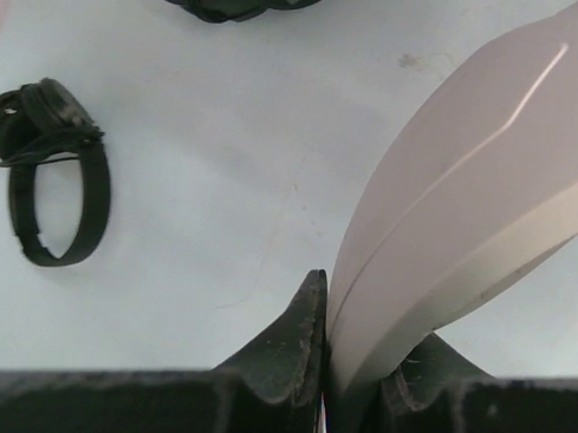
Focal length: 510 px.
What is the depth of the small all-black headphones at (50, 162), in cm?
45.4
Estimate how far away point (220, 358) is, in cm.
46.7
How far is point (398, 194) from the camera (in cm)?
9.0
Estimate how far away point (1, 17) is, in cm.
54.2
